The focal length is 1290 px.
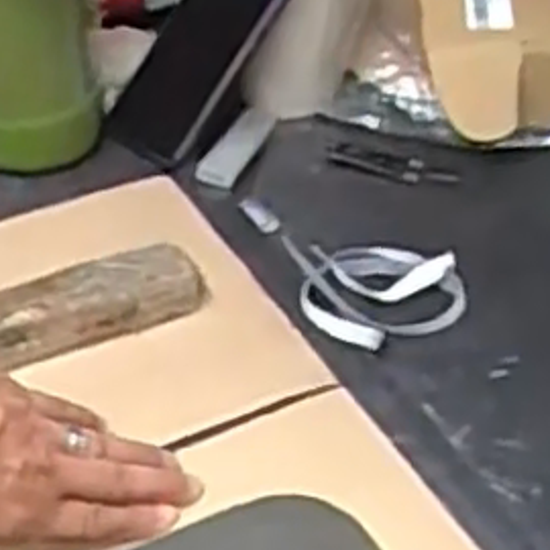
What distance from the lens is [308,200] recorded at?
3.082ft

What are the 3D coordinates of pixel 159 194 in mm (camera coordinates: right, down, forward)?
(-75, -52, 848)

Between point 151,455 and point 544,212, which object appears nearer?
point 151,455

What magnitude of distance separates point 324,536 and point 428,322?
193 millimetres

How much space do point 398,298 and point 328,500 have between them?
0.197 m

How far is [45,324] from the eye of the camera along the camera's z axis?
0.719m

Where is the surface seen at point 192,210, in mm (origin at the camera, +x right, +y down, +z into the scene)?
(-54, -42, 849)

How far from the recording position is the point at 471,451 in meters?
0.684

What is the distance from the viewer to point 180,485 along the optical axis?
25.21 inches

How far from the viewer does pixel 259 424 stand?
679mm

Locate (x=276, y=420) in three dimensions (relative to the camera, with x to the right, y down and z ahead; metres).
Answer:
(0.001, 0.077, 0.681)

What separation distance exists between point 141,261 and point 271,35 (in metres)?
0.279

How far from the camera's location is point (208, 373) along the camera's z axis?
0.705 m

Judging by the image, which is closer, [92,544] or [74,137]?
[92,544]

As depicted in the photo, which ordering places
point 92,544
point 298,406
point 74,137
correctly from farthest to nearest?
point 74,137
point 298,406
point 92,544

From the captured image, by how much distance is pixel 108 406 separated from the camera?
67.9 cm

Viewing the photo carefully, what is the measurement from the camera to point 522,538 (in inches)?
25.22

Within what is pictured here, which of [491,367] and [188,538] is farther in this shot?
[491,367]

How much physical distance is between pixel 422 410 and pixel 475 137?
0.285 m

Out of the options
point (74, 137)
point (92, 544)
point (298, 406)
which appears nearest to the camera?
point (92, 544)

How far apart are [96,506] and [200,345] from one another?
14.4cm

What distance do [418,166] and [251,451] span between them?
13.00 inches

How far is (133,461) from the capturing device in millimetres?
631
